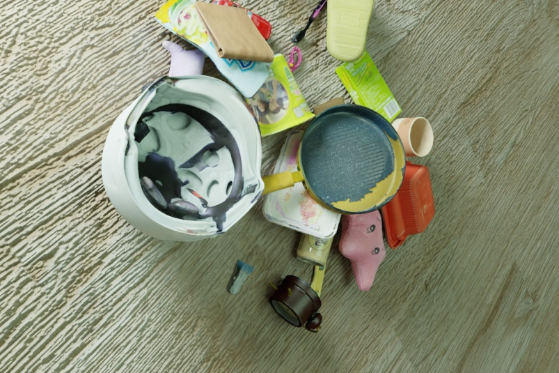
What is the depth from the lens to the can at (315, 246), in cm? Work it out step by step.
Edges: (335, 231), (325, 265)
Real size parallel to the image plane ≈ 6.7 cm
Size in the image = √((335 - 325)² + (265 - 231)²) = 35 px
Focal length ≈ 640 px
Distance = focal length · real size / size in the image = 640 · 6.7 / 35 = 122.5 cm
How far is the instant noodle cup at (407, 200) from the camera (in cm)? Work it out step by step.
Edges: (428, 170), (388, 245)
Real size parallel to the image plane ≈ 18.0 cm
Size in the image = √((428 - 388)² + (245 - 170)²) = 85 px
Distance = focal length · real size / size in the image = 640 · 18.0 / 85 = 135.5 cm
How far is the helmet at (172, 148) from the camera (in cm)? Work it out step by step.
Edges: (182, 76), (182, 242)
Real size parallel to the image plane ≈ 23.8 cm
Size in the image = 242 - 76 = 166 px
Distance = focal length · real size / size in the image = 640 · 23.8 / 166 = 91.8 cm
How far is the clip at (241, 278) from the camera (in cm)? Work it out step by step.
Edges: (246, 263), (230, 293)
Real size parallel to the image plane ≈ 5.9 cm
Size in the image = √((246 - 230)² + (293 - 263)²) = 34 px
Distance = focal length · real size / size in the image = 640 · 5.9 / 34 = 111.1 cm
